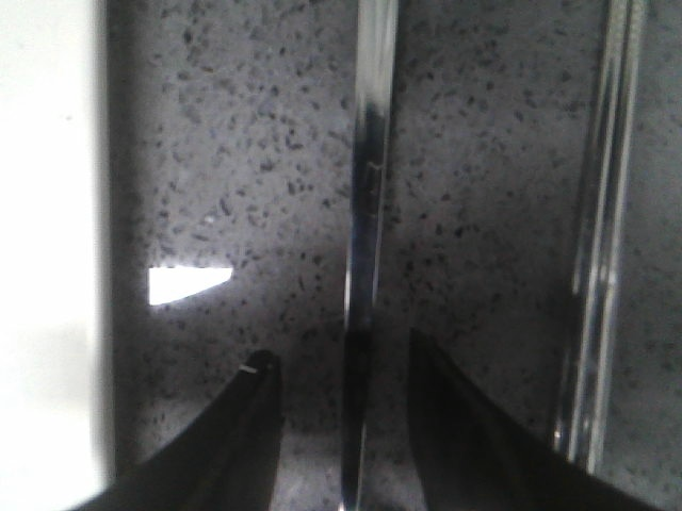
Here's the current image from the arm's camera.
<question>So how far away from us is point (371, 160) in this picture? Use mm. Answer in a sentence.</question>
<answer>Point (371, 160) sits 121 mm from the camera.</answer>
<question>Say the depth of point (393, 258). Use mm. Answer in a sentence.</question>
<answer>Point (393, 258) appears at a camera distance of 125 mm.</answer>
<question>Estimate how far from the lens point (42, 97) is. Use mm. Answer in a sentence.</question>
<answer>Point (42, 97) sits 116 mm from the camera.</answer>
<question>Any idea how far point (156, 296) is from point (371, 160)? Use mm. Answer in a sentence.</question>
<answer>The estimated distance from point (371, 160) to point (156, 296) is 60 mm.</answer>
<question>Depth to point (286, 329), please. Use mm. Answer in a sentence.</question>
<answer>The distance between the lens and point (286, 329) is 127 mm.</answer>
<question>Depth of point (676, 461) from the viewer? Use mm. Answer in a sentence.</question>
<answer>The distance between the lens and point (676, 461) is 135 mm.</answer>
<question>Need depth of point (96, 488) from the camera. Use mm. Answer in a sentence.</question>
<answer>The camera is separated from point (96, 488) by 126 mm.</answer>
